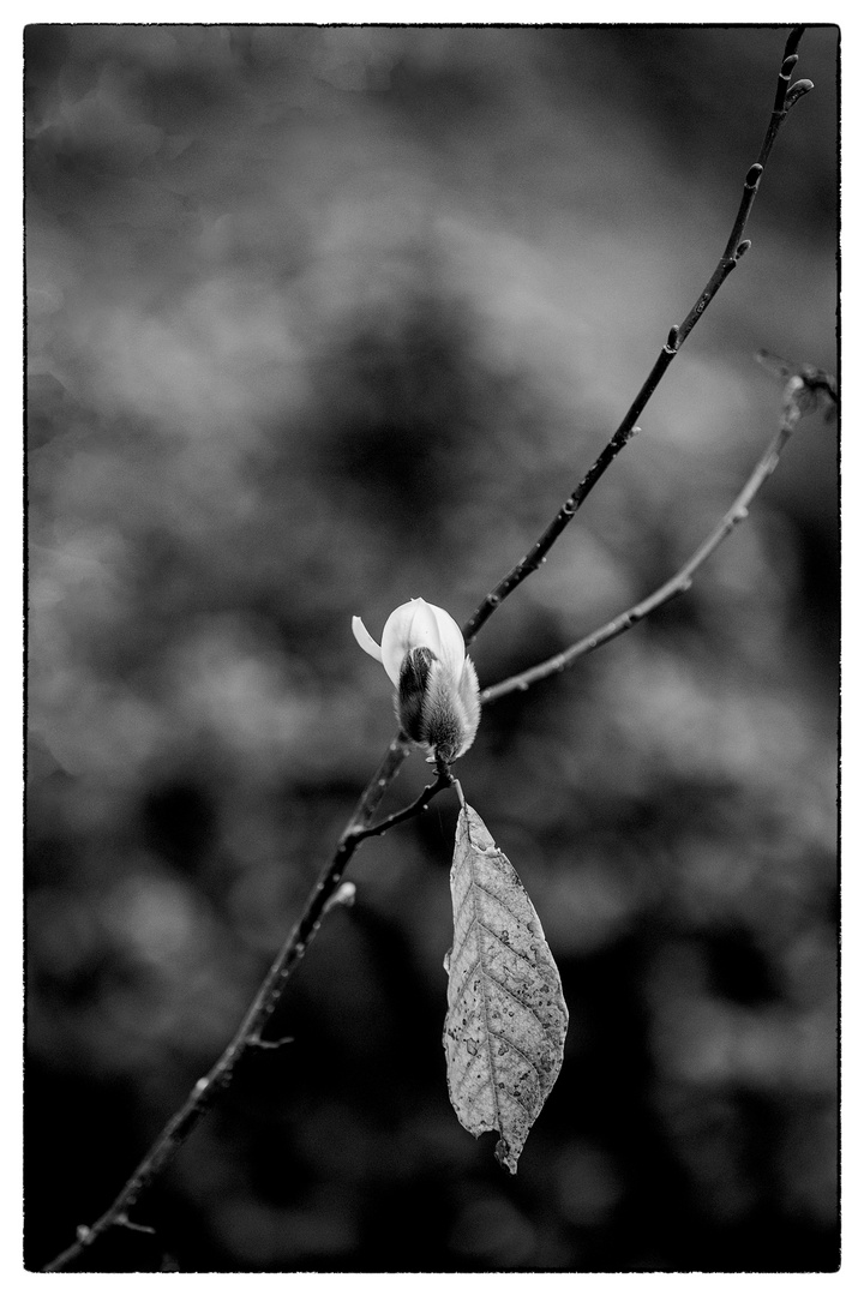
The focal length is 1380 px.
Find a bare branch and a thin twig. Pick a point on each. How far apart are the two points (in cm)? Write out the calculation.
Bare branch: at (665, 354), depth: about 33.2 cm
Thin twig: at (400, 754), depth: about 38.2 cm
Difference across the image: about 11.9 cm
Depth difference = 38.2 - 33.2 = 5.0 cm
Straight-line distance = sqrt(difference across the image^2 + depth difference^2) = sqrt(11.9^2 + 5.0^2) = 12.9 cm
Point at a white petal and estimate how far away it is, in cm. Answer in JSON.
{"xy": [408, 634], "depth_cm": 34.1}
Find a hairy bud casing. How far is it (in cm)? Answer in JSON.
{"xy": [427, 677], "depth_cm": 32.5}
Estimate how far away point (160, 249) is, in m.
0.53
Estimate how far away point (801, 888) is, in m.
0.53
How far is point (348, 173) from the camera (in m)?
0.54
